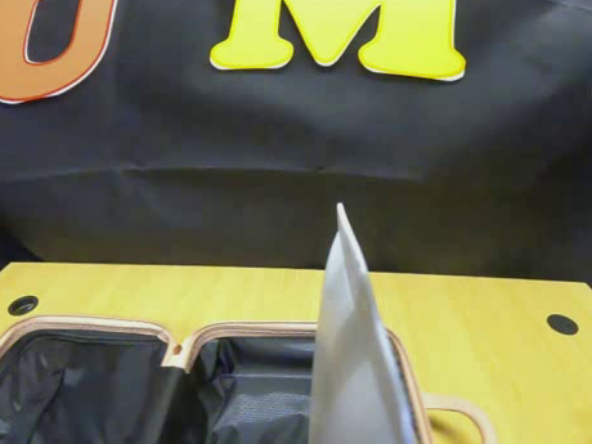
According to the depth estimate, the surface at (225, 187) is 59.8 cm from the camera.
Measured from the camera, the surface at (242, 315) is 53.8 cm away.
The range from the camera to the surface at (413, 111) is 53.6 cm.
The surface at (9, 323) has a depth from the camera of 50.8 cm.
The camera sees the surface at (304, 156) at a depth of 57.2 cm.
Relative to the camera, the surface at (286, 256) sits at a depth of 64.1 cm.
